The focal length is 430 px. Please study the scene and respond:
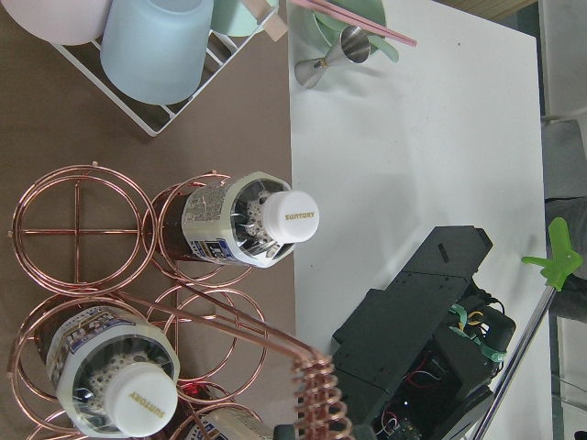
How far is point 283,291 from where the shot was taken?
479 mm

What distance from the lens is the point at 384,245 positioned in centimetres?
68.9

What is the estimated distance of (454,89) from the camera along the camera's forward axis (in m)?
0.788

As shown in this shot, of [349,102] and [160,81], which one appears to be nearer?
[160,81]

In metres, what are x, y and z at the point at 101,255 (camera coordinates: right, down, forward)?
(-0.175, 0.030, 0.388)

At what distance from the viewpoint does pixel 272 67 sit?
481mm

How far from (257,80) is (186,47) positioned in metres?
0.189

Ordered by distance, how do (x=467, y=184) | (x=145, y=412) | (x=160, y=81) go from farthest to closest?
(x=467, y=184) > (x=160, y=81) > (x=145, y=412)

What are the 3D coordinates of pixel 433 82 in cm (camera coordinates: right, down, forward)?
(24.8, -24.9, 76.0)

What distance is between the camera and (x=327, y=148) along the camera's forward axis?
640 millimetres

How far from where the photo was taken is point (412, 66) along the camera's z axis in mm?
735

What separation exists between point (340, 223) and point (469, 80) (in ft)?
1.349

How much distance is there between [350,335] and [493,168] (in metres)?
0.474

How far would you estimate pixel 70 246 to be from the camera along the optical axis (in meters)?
0.376

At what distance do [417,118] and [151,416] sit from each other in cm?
66.3

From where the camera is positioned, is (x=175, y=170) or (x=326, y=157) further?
(x=326, y=157)

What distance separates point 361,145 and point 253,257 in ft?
1.470

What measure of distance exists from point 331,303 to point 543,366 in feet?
1.911

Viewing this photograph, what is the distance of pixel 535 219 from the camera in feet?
2.962

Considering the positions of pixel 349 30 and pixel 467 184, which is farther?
pixel 467 184

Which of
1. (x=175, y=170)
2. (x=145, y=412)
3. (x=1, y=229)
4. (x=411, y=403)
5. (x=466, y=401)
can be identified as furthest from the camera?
(x=411, y=403)

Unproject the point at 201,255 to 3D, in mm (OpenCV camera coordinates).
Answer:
(-69, 24, 318)

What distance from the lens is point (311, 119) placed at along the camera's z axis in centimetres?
62.6
